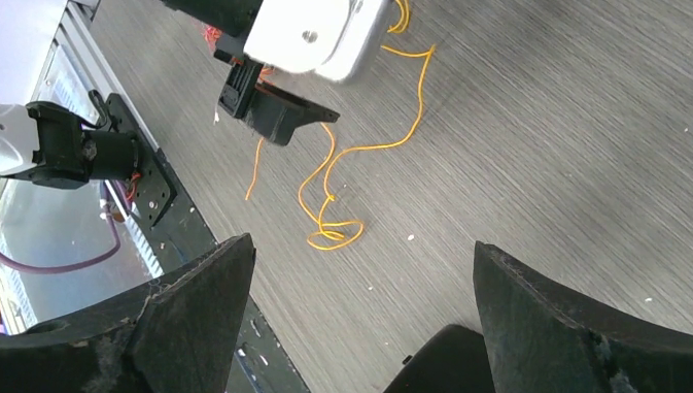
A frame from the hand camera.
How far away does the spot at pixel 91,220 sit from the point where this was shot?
Roughly 27.0 inches.
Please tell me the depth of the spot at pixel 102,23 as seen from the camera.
26.3 inches, roughly.
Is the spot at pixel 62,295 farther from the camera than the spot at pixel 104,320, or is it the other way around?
Farther: the spot at pixel 62,295
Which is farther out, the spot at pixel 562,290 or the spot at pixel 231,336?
The more distant is the spot at pixel 231,336.
